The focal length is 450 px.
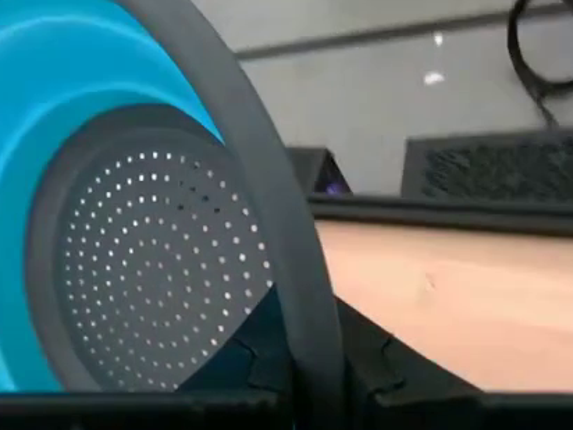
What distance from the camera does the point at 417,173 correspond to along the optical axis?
63.3 cm

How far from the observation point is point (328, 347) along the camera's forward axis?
0.228ft

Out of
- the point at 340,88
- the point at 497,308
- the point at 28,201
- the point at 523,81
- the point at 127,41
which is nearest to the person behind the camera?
the point at 127,41

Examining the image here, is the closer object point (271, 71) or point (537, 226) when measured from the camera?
point (537, 226)

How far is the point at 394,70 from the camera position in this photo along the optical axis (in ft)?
5.231

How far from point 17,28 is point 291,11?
2.083 metres

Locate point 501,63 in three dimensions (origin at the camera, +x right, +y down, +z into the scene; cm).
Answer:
(65.2, -46.3, 142.7)

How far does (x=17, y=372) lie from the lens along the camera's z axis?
166mm

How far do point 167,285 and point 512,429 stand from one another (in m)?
0.130

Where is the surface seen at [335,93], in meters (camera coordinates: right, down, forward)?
(0.175, -0.439, 1.656)

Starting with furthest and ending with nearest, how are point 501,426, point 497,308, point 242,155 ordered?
point 497,308 > point 242,155 > point 501,426

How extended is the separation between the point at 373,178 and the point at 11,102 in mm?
1319

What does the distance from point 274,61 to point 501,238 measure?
1703mm

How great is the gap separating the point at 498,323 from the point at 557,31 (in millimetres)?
1403

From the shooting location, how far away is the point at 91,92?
0.143m

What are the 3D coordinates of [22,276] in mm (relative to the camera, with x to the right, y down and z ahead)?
(-107, 25, 172)

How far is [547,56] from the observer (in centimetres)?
136.8

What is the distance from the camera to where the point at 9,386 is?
0.538 ft

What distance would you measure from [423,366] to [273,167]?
0.037 m

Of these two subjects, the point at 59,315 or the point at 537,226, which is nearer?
the point at 59,315

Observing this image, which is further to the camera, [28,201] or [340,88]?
[340,88]

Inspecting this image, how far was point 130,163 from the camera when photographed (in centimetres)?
15.2

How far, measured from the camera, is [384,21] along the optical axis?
173.4 cm
